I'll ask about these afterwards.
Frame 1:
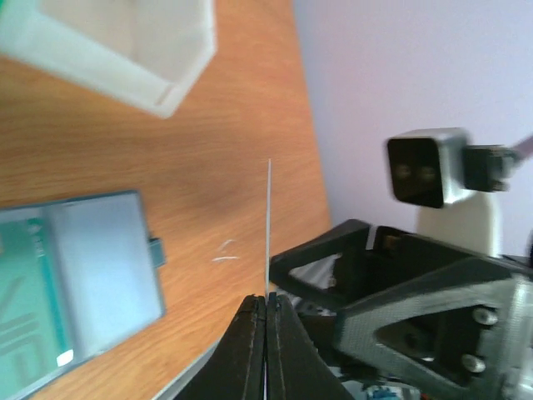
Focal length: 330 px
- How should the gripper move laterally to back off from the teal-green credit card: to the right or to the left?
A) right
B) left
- A
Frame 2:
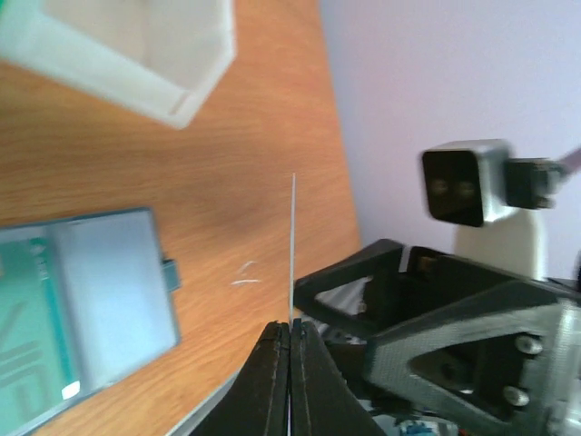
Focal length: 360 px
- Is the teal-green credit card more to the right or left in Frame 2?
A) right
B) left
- B
